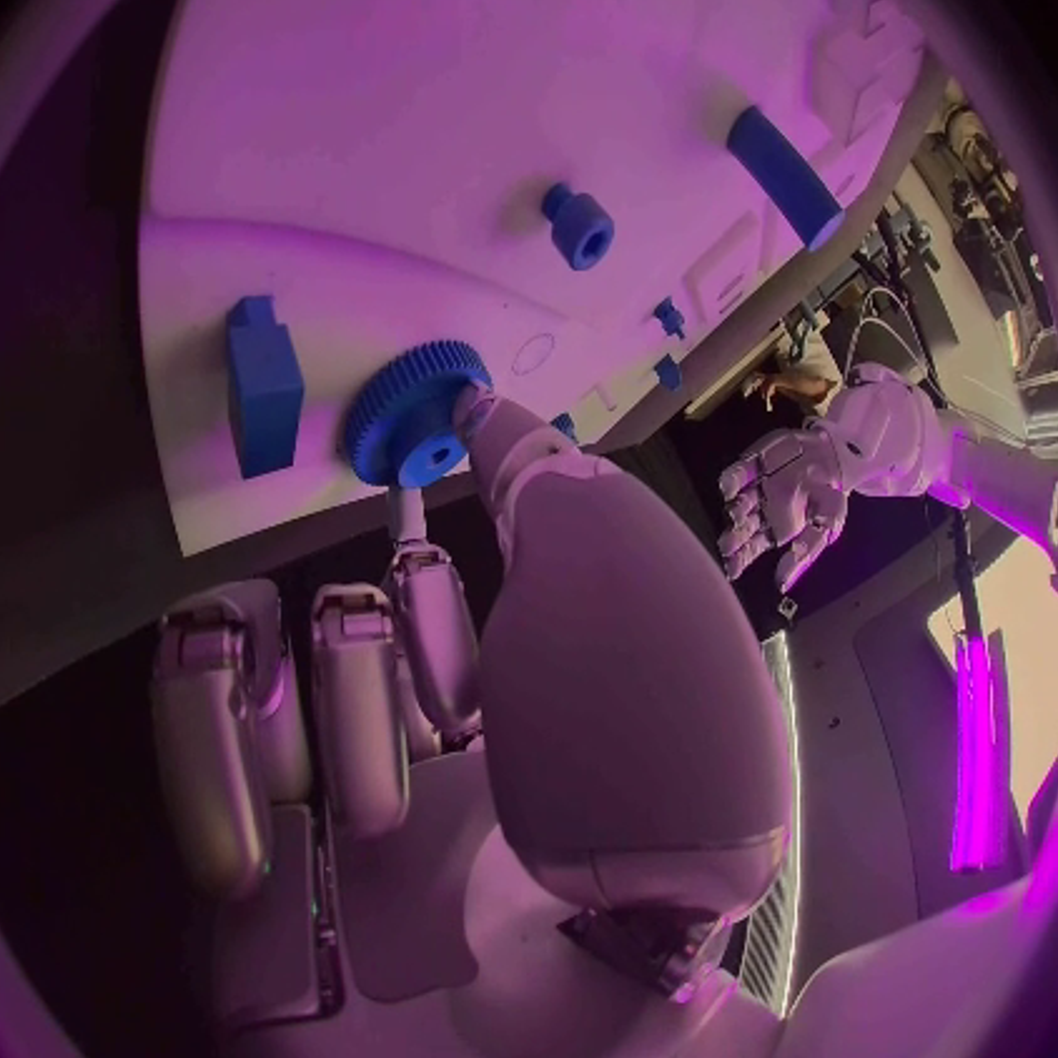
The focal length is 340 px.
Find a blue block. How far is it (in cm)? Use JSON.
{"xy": [261, 379], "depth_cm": 4.9}
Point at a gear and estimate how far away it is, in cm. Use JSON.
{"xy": [414, 414], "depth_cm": 11.1}
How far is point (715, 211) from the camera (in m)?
0.109
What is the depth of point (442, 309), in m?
0.094
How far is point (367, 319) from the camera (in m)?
0.081
